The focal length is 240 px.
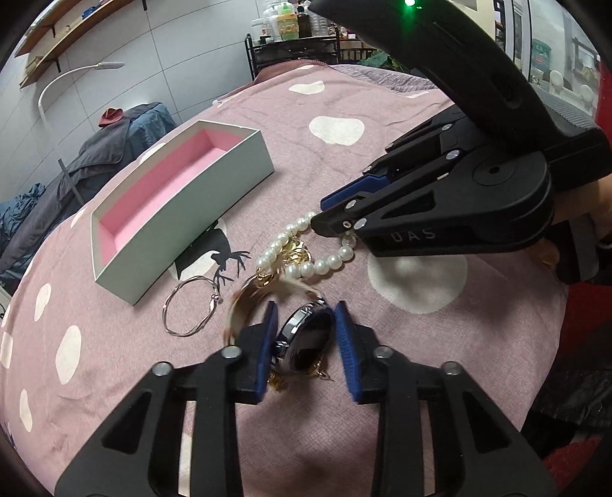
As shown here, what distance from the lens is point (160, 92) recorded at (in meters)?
0.951

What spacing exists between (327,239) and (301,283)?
0.041 meters

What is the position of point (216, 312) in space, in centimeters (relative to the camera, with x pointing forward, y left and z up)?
(15.1, 6.2, -4.6)

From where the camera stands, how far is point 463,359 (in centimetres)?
9.0

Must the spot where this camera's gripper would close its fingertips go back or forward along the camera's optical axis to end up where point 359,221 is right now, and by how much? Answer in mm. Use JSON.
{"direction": "back", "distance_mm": 24}

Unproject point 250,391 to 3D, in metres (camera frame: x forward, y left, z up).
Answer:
(0.063, 0.017, -0.046)

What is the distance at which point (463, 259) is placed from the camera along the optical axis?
0.124m

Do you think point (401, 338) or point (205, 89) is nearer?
point (401, 338)

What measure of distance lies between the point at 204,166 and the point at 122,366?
251 millimetres

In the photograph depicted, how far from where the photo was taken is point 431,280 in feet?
0.405

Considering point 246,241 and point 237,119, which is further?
point 237,119

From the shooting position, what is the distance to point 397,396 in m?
0.055

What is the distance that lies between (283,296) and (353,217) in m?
0.065

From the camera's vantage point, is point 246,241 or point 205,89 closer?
point 246,241

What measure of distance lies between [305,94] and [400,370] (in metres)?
0.410

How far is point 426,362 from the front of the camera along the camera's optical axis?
0.317ft

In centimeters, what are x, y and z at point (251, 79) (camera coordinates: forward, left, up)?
(108.9, 31.6, 97.1)

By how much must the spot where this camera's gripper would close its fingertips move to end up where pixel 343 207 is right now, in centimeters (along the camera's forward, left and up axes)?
(1.1, -2.3, 5.9)

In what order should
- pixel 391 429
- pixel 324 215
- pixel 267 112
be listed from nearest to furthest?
pixel 391 429 < pixel 324 215 < pixel 267 112

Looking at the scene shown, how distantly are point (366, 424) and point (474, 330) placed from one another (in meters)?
0.075

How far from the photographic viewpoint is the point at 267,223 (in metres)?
0.188

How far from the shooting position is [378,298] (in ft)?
0.419

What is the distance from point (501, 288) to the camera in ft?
0.346

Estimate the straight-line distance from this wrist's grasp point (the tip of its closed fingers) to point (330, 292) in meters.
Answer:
0.019

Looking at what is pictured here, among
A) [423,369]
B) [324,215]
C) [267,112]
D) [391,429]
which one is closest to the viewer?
[391,429]

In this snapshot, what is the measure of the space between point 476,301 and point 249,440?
147 mm

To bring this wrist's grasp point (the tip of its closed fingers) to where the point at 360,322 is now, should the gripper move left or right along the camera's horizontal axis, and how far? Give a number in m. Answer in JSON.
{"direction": "right", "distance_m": 0.030}
